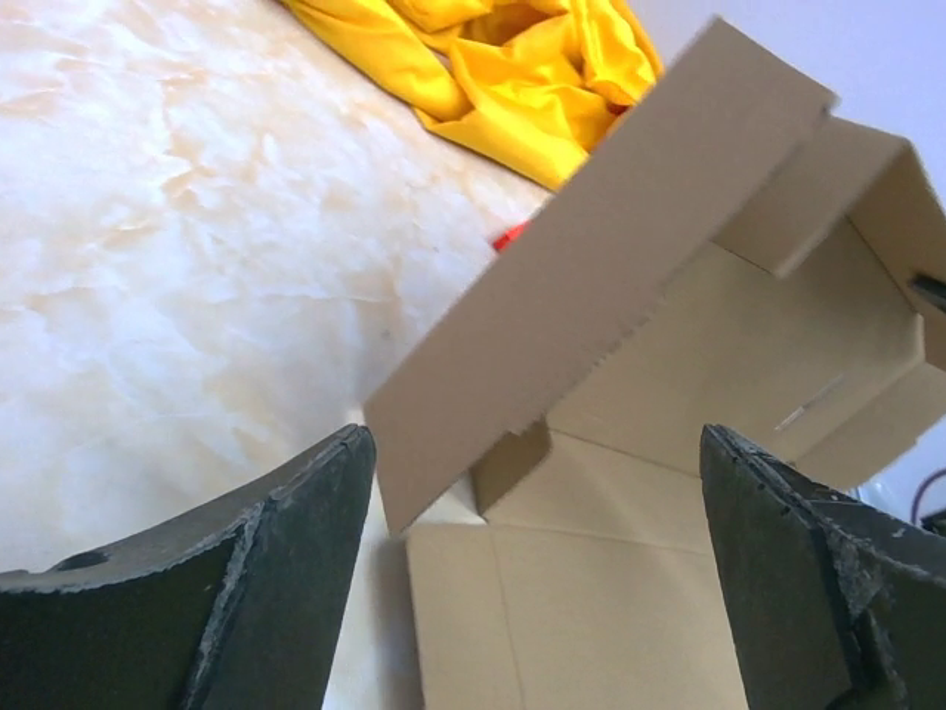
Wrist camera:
Operator: By how much should the gripper move forward to bring its tips level with the paper box at (x=695, y=299) (centimeters)? Leave out the unit.
Robot: 15
Operator: Please report the left/right offset of the paper box at (x=695, y=299) from the gripper. In centimeters, please. Leave out the unit. Use signs: + is right.
Robot: 8
